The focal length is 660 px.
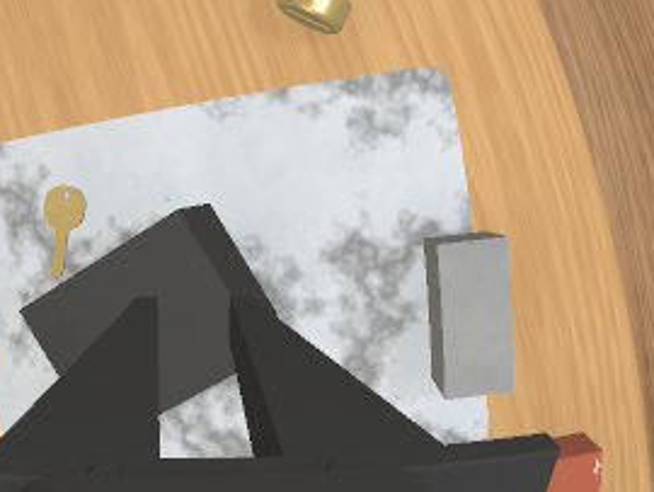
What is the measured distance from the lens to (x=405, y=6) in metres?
0.351

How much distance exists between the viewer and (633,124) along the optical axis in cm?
111.9

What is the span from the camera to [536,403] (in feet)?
1.225

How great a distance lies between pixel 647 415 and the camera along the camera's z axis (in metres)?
1.169

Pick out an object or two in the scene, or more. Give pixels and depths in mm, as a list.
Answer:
- block [471,313]: 327 mm
- key [64,221]: 352 mm
- box [180,292]: 268 mm

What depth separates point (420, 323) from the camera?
1.202 feet

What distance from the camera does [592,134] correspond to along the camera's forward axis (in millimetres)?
1118

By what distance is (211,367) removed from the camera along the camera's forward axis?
271 millimetres
